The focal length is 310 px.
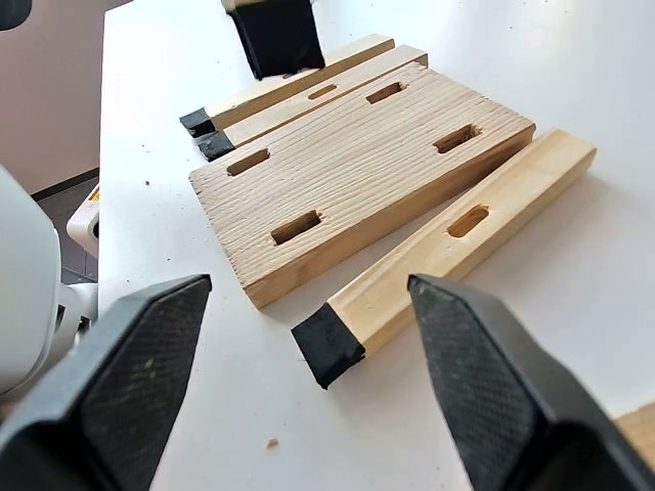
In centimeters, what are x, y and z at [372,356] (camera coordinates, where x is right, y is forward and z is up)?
(2.9, 16.9, -5.1)

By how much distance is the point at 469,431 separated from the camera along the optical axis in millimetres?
68

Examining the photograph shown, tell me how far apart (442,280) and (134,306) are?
0.08 metres

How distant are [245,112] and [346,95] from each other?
0.346 feet

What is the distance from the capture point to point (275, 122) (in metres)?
0.29

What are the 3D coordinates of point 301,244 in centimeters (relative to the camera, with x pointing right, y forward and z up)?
(-1.1, 19.4, 1.2)

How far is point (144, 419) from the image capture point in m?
0.07

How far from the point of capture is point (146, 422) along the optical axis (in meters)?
0.07

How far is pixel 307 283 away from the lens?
203mm

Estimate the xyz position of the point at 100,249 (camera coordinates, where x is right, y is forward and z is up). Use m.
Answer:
(-0.186, 0.266, 0.013)

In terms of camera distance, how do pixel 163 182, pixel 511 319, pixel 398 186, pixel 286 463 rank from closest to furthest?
pixel 511 319
pixel 286 463
pixel 398 186
pixel 163 182

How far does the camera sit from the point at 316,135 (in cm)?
25.6

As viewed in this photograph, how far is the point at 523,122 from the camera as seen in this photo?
8.43 inches

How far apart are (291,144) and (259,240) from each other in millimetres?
100

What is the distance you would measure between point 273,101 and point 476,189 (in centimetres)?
22.7

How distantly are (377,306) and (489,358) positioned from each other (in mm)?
106

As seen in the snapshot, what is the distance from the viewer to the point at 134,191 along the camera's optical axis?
0.30m

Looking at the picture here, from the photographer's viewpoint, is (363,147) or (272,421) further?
(363,147)

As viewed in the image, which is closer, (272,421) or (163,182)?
(272,421)

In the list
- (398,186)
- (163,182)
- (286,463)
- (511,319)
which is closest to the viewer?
(511,319)

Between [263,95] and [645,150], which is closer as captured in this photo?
[645,150]

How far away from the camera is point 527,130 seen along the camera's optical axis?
21.3 centimetres
